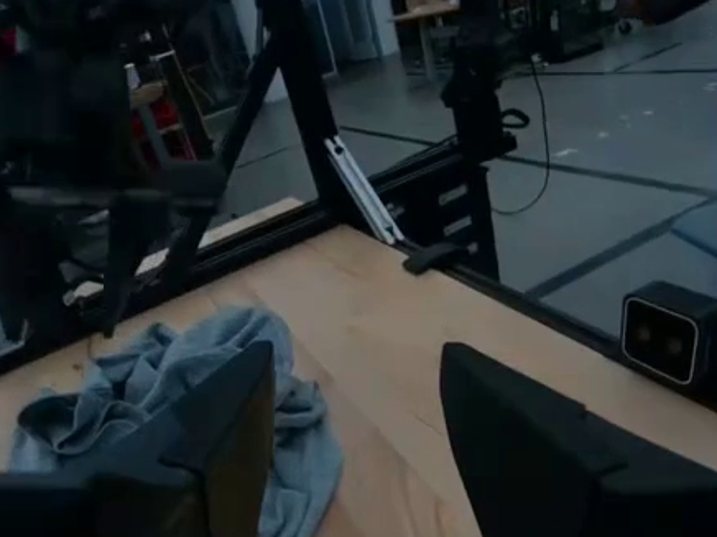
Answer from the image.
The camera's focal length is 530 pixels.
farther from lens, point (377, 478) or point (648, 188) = point (648, 188)
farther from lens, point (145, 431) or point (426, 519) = point (426, 519)
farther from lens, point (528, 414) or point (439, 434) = point (439, 434)
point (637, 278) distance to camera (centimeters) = 182.2
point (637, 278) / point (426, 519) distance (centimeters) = 178.2
